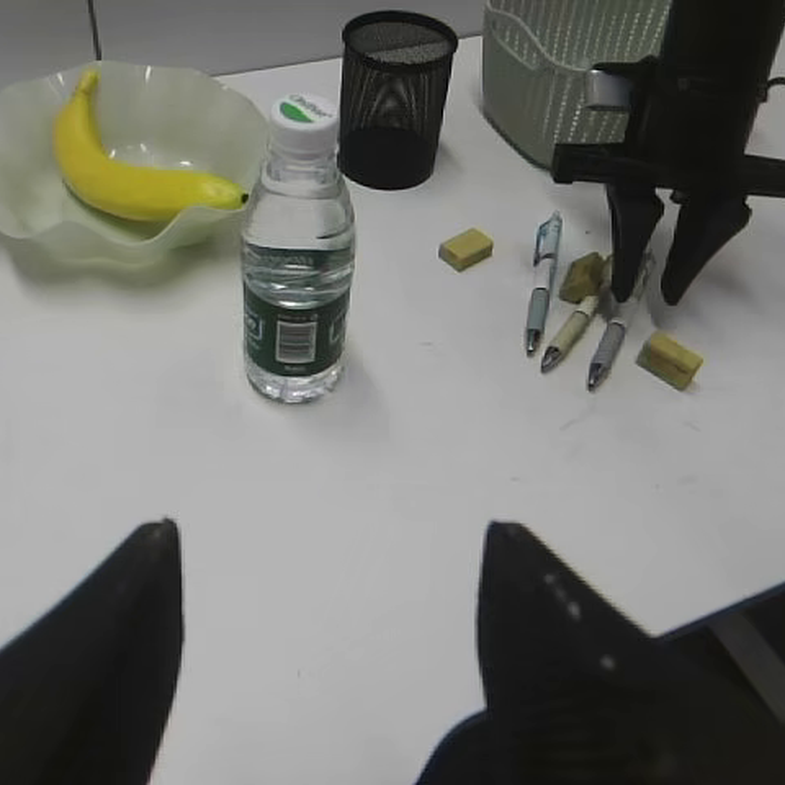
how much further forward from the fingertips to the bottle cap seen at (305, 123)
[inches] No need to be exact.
Roughly 10in.

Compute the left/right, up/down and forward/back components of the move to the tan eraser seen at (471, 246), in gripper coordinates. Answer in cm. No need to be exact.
Right: 10cm, down: 5cm and forward: 44cm.

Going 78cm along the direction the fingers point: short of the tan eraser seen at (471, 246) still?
No.

